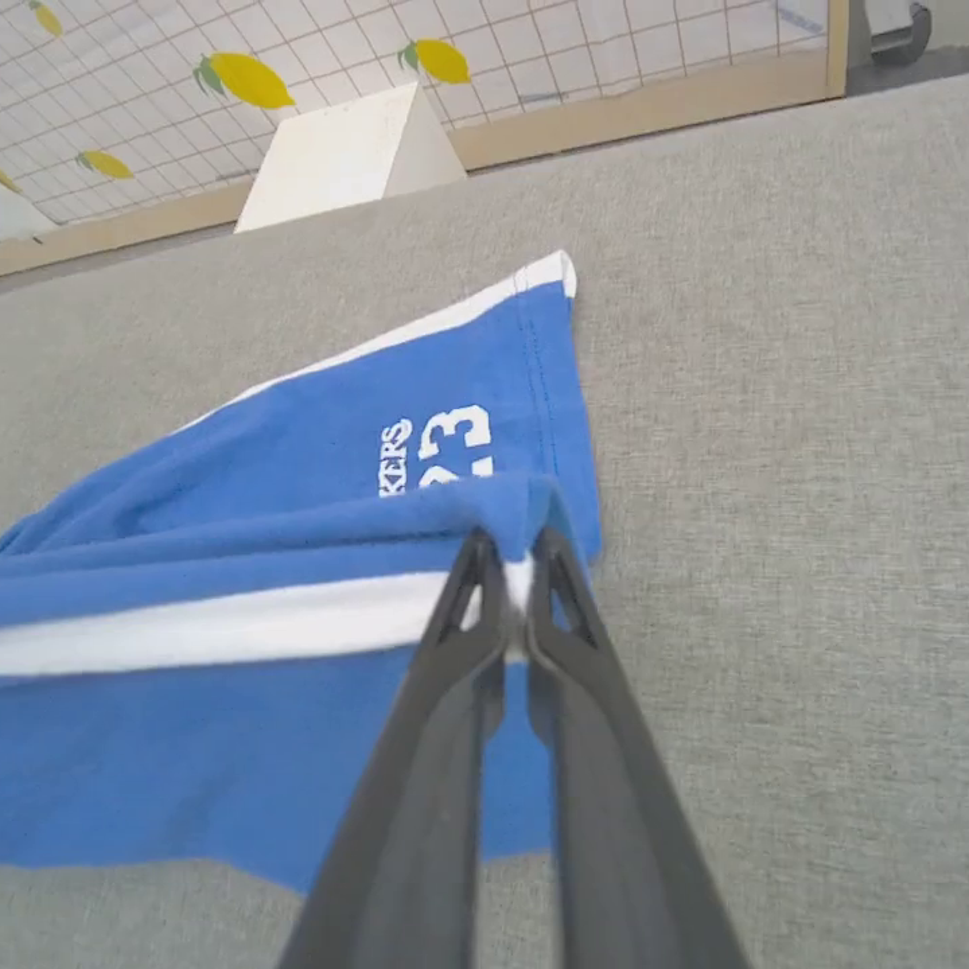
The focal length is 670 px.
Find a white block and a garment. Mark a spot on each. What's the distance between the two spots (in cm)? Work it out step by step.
White block: at (357, 152), depth ~ 80.3 cm
Garment: at (98, 697), depth ~ 23.4 cm
Difference in the image plane ~ 47.6 cm
Depth difference = 80.3 - 23.4 = 56.9 cm
Straight-line distance = sqrt(difference in the image plane**2 + depth difference**2) = sqrt(47.6**2 + 56.9**2) = 74.2 cm
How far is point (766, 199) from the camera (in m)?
0.274
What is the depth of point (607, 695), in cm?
7.3
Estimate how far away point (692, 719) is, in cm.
19.4
